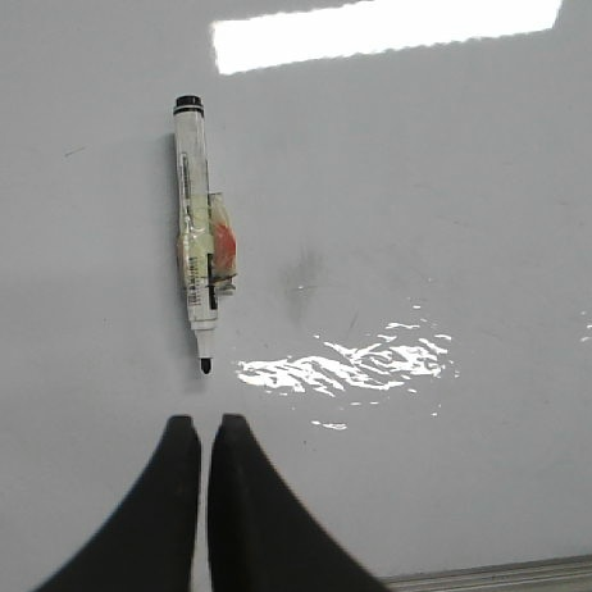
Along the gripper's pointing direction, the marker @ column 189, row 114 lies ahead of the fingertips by 8.6 inches.
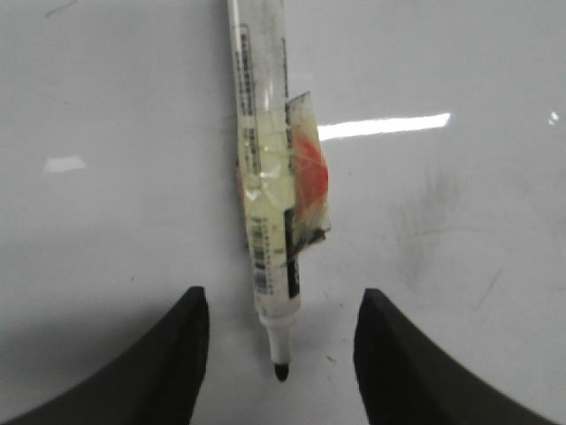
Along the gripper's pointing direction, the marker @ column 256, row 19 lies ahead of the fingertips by 1.0 inches.
